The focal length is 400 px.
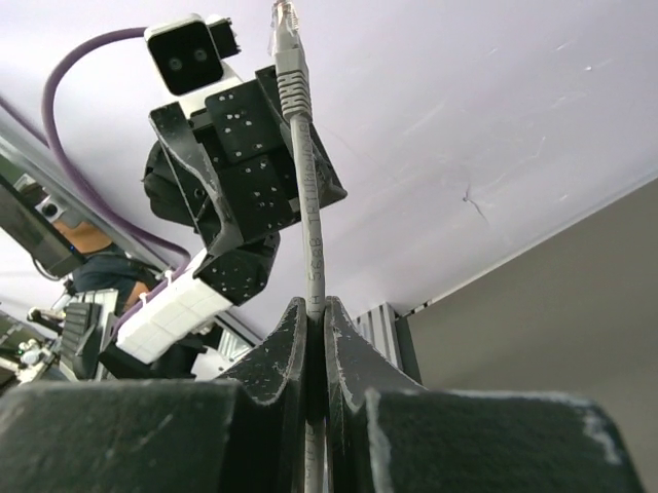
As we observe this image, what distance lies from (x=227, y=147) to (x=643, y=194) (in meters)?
0.68

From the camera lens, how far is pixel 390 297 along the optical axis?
873 mm

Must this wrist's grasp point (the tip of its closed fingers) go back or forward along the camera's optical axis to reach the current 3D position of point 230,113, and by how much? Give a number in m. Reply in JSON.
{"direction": "forward", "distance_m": 0.118}

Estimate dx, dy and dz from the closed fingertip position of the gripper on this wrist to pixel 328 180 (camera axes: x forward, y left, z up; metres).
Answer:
(0.068, -0.003, 0.058)

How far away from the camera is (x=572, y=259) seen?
64.0cm

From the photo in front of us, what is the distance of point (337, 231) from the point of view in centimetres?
78.4

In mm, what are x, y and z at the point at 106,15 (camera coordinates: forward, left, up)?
(574, 321, 338)

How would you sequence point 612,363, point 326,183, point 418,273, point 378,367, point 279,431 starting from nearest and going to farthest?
1. point 279,431
2. point 378,367
3. point 326,183
4. point 612,363
5. point 418,273

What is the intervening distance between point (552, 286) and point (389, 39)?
1.496 feet

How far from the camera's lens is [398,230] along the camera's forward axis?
78.2 cm

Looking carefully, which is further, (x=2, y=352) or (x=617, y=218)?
(x=2, y=352)

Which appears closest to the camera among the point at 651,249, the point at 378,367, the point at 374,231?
the point at 378,367

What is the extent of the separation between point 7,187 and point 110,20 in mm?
290

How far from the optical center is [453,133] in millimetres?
676

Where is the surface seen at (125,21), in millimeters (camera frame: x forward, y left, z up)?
(577, 294, 332)

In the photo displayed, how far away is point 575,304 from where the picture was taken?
0.58 m

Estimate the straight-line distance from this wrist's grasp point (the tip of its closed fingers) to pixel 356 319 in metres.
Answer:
0.77

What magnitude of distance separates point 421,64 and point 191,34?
0.45m

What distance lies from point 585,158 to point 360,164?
392 mm

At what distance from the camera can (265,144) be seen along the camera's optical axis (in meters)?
0.27

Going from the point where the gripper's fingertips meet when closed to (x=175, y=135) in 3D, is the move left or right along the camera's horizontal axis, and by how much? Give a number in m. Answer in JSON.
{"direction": "left", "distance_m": 0.091}

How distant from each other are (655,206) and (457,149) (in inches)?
12.12

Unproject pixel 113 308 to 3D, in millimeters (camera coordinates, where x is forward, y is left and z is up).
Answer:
(774, 417, -114)

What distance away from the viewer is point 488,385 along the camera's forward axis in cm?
58.8

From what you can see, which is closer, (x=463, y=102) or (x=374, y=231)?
(x=463, y=102)

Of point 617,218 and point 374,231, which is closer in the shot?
point 617,218

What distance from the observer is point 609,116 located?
0.65m
